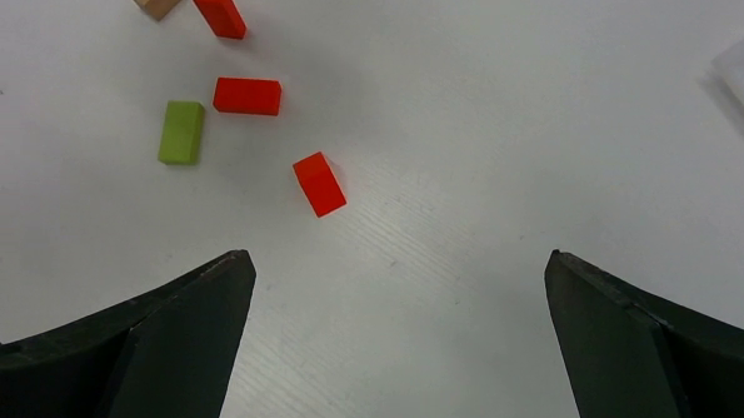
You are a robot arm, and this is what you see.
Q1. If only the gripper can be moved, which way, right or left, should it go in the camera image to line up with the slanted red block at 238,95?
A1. Left

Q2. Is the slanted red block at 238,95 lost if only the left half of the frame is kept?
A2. No

